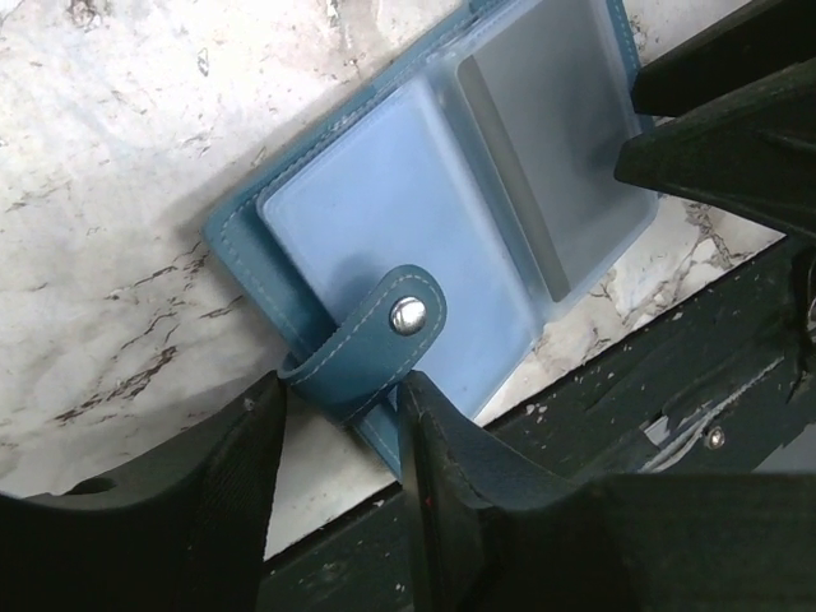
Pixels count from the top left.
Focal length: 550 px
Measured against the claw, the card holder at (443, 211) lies right.
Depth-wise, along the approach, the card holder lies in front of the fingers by 4 centimeters.
